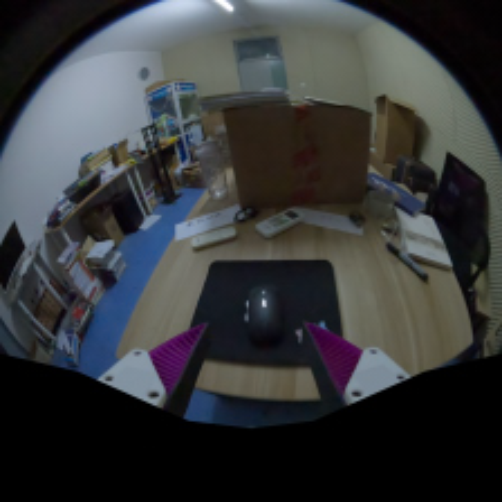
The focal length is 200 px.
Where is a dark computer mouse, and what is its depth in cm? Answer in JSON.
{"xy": [265, 328], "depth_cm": 26.9}
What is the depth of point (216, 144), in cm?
56.2
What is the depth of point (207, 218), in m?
0.590
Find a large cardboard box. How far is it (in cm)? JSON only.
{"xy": [285, 155], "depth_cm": 47.0}
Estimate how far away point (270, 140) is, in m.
0.443
